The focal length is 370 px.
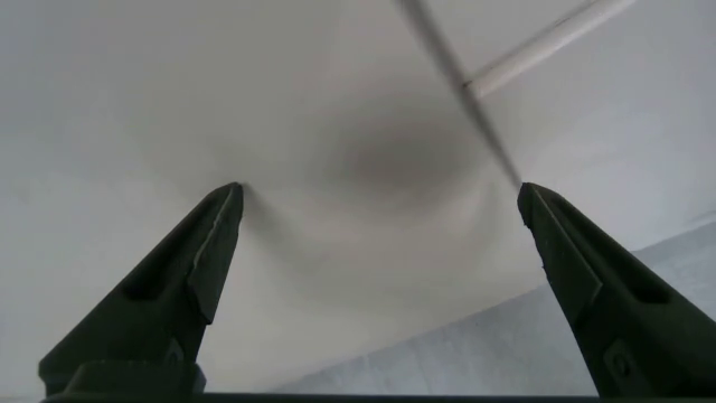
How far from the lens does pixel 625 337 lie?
3.01 inches

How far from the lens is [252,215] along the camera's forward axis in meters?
0.152

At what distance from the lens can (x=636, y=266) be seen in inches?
3.33

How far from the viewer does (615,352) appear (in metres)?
0.080

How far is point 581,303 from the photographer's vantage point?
91 millimetres

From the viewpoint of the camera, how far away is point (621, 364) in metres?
0.078

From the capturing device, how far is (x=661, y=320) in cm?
7.2
